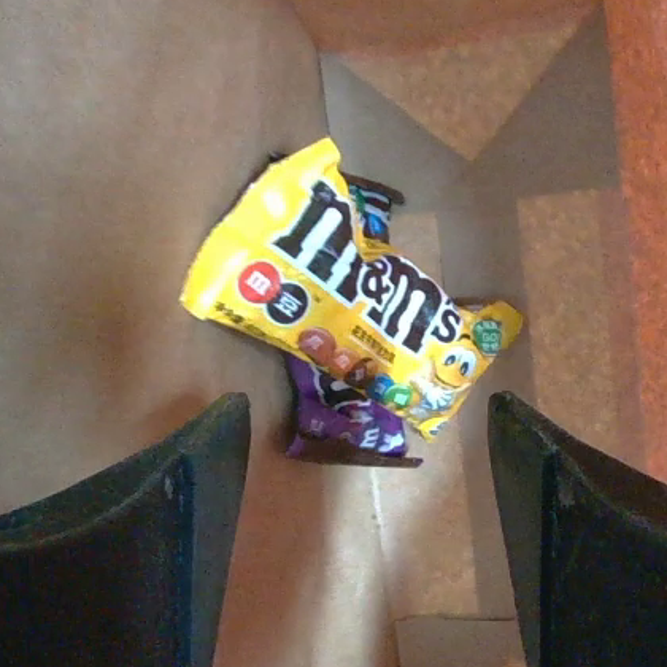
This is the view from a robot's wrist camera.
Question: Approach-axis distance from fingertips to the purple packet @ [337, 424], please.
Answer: 3.5 cm

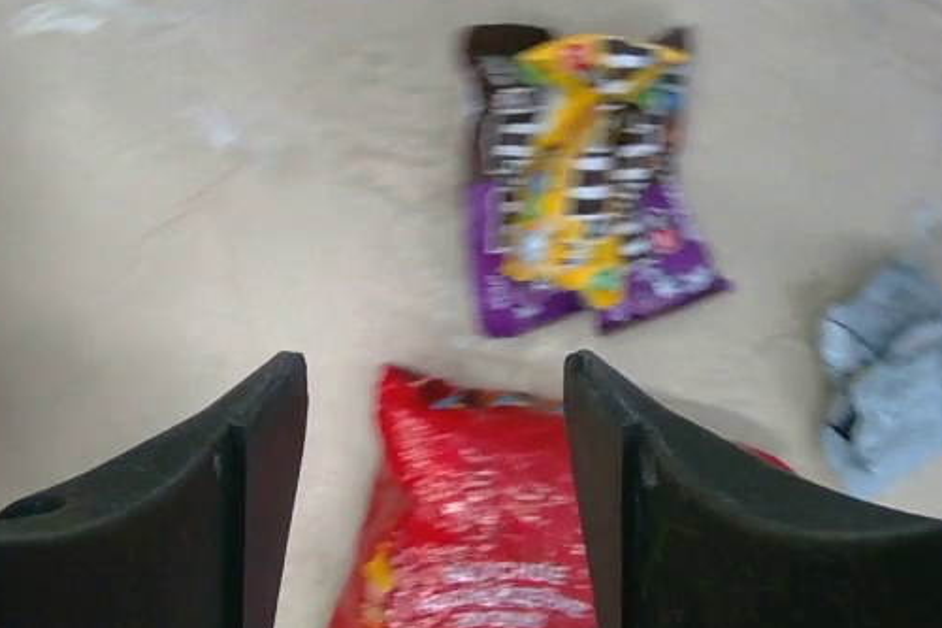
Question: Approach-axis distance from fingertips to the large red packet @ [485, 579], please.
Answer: 1.2 cm

